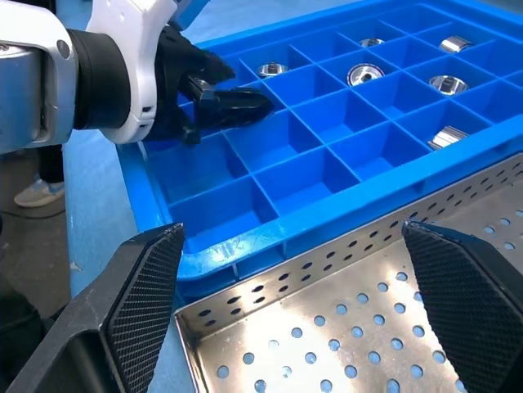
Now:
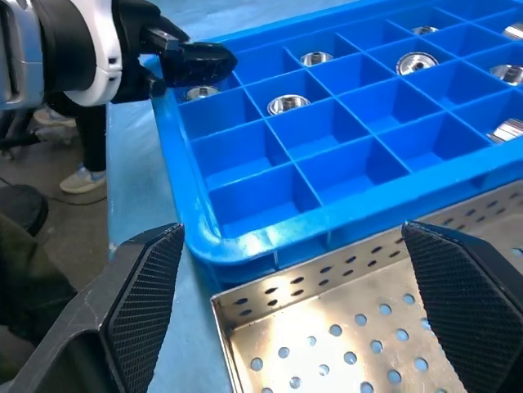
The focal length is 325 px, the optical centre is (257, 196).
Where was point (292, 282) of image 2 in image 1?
[253, 291]
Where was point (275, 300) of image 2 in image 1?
[238, 309]
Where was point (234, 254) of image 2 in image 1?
[194, 269]
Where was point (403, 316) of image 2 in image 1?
[357, 314]
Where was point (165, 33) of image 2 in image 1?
moved
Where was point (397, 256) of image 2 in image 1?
[350, 259]
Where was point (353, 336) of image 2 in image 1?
[313, 336]
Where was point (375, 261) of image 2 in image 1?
[330, 265]
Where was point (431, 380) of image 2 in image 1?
[383, 371]
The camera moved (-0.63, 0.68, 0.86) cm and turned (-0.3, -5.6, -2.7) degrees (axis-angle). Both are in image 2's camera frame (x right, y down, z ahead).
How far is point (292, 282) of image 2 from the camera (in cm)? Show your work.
Match in image 1: (253, 291)
Lens distortion: small
Corrected for the turn = (253, 291) rotated by (0.3, 5.6, 2.7) degrees = (280, 290)
Parallax in x = 280 − 292 = -12 px
Pixels from centre = 280 − 257 = 23 px
Depth = (focal length × move right − pixels from centre × move ahead) / parallax = (325 × (-0.63) − 23 × 0.86) / (-12) = (-204.75 − 19.78) / (-12) = -224.53 / (-12) = 18.7 cm
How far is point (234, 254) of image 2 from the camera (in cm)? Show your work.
Match in image 1: (194, 269)
Lens distortion: small
Corrected for the turn = (194, 269) rotated by (0.3, 5.6, 2.7) degrees = (223, 264)
Parallax in x = 223 − 234 = -11 px
Pixels from centre = 223 − 257 = -34 px
Depth = (focal length × move right − pixels from centre × move ahead) / parallax = (325 × (-0.63) − (-34) × 0.86) / (-11) = (-204.75 − (-29.24)) / (-11) = -175.51 / (-11) = 16.0 cm
